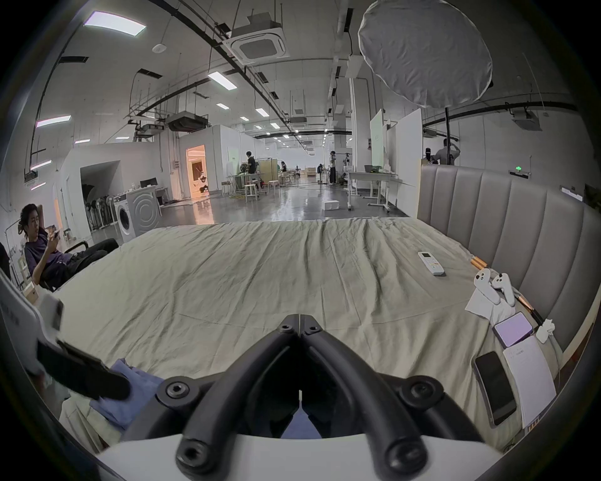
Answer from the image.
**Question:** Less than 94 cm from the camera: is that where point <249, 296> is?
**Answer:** Yes

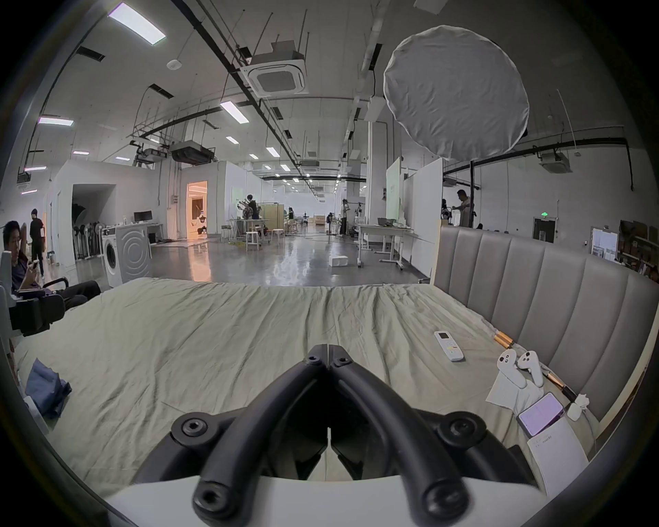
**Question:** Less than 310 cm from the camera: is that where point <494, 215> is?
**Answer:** No

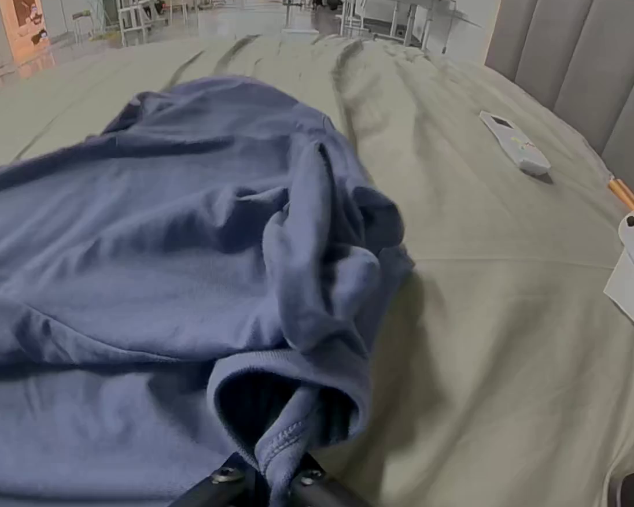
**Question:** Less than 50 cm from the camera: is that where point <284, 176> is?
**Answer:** Yes

